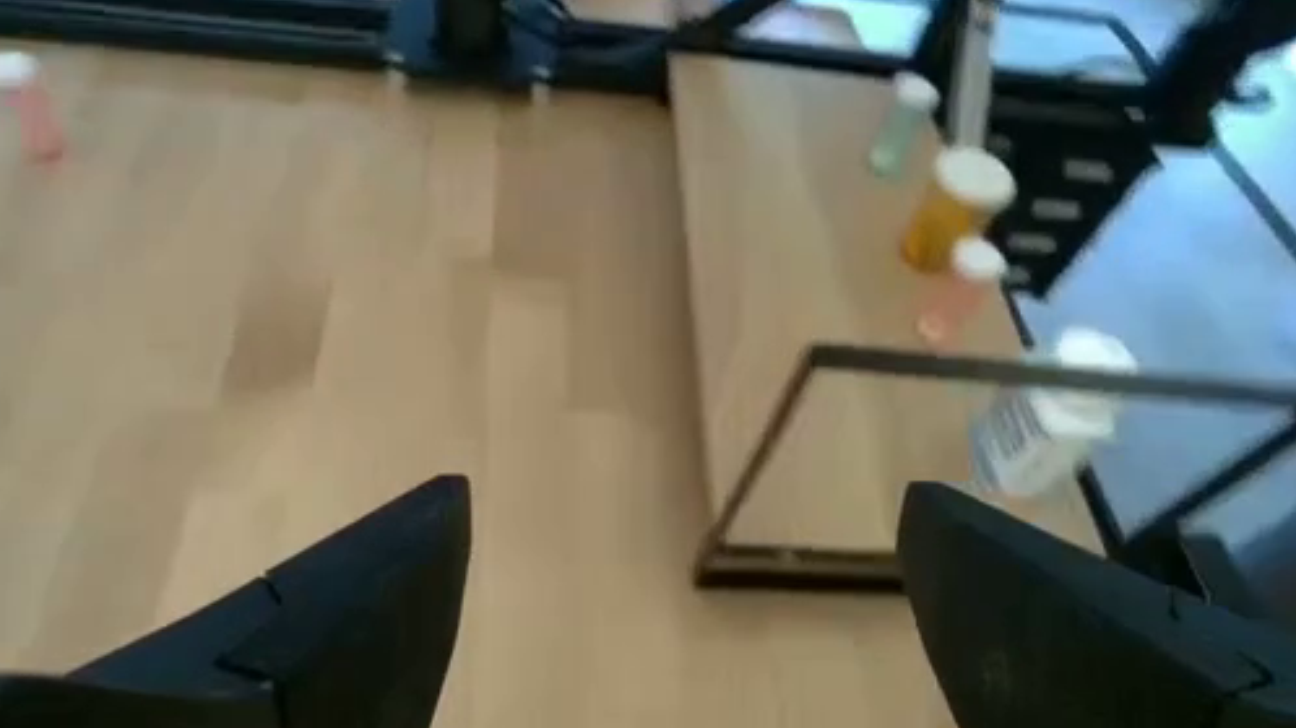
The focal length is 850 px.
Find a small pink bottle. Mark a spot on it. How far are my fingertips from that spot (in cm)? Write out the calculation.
Where the fingertips would meet: pixel (689, 522), depth ≈ 11.0 cm
Small pink bottle: pixel (11, 71), depth ≈ 48.2 cm
Forward = object depth − fingertip depth = 48.2 − 11.0 = 37.2 cm
Right of the fingertips ≈ -35.7 cm
Down from the fingertips ≈ -19.5 cm
Straight-line distance = √(forward² + right² + down²) = √(37.2² + (-35.7)² + (-19.5)²) = 55.1 cm
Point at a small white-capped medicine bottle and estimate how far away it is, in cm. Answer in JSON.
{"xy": [1039, 430], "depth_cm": 38.4}
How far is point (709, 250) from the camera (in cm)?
50.5
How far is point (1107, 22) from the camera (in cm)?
274.7
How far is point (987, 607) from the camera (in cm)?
8.4
